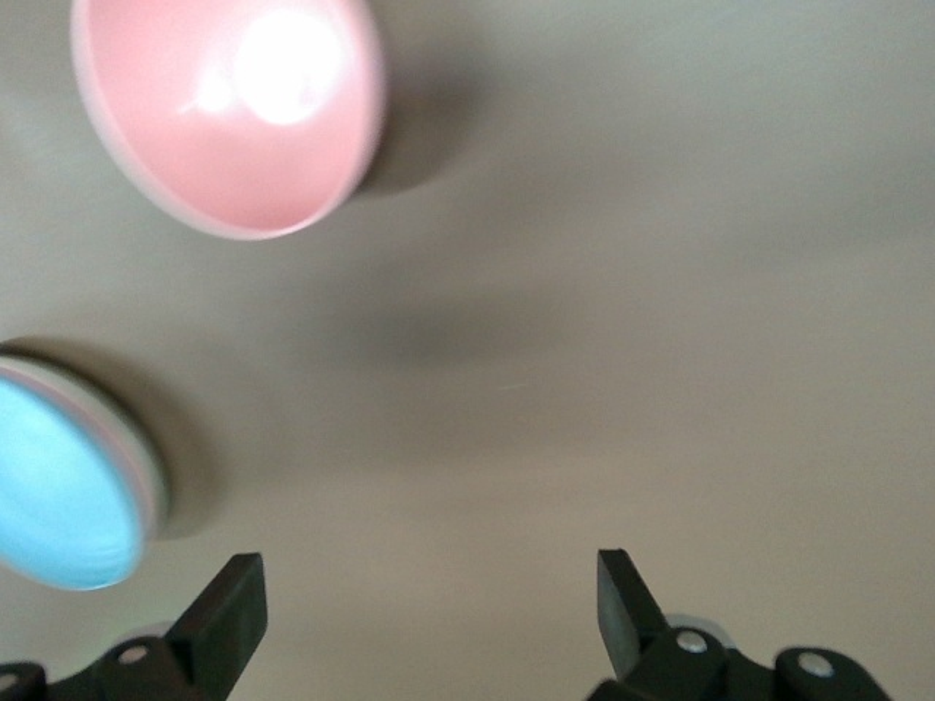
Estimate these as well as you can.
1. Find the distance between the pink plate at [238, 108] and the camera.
29.3 cm.
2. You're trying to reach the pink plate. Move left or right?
Left.
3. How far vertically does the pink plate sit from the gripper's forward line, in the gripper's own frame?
Up: 17.1 cm.
